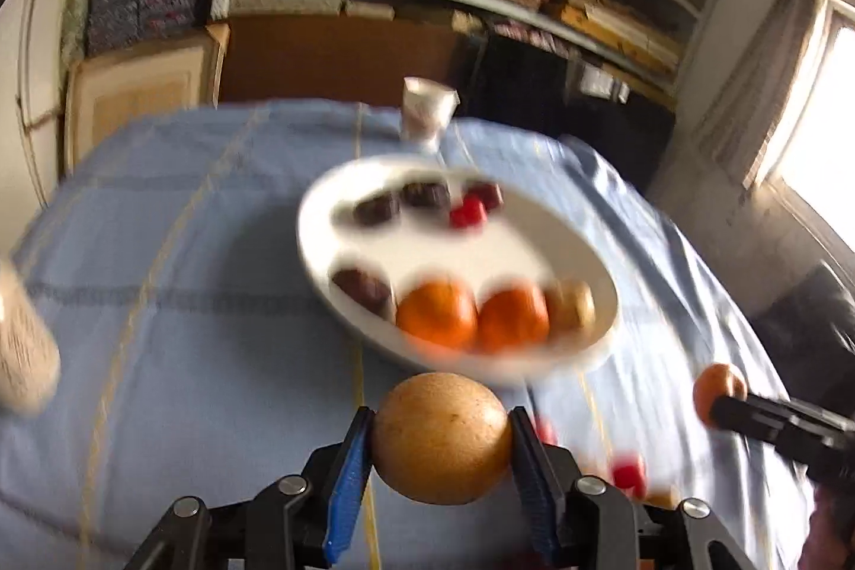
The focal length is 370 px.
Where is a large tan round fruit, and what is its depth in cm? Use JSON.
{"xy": [440, 427], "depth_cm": 10.2}
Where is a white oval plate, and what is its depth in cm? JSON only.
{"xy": [522, 242], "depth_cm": 34.3}
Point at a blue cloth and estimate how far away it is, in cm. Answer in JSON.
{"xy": [210, 371], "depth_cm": 17.9}
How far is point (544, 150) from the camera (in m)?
0.587
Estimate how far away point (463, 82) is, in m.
1.084
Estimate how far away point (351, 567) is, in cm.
13.7
